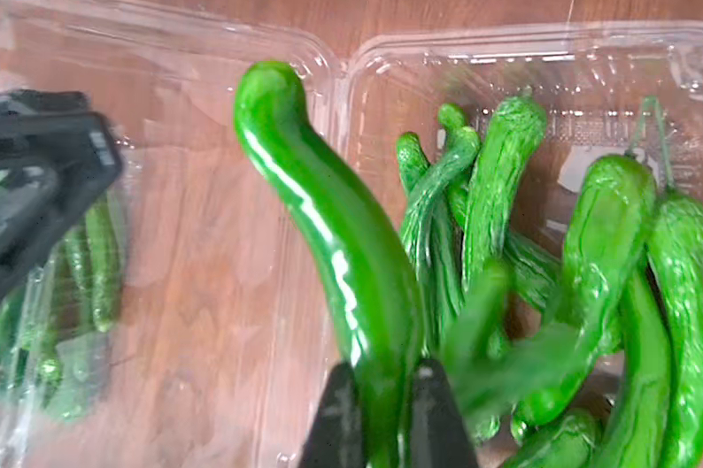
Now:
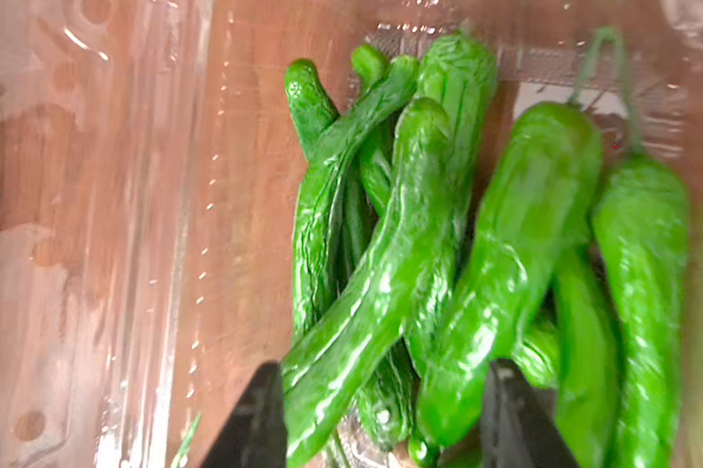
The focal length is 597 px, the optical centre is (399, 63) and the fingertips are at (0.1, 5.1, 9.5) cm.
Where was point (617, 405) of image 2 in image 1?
[674, 385]
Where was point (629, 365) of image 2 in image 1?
[681, 352]
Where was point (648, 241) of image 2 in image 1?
[692, 252]
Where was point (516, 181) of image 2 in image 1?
[593, 215]
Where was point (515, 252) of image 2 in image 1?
[598, 268]
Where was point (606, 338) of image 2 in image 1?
[663, 333]
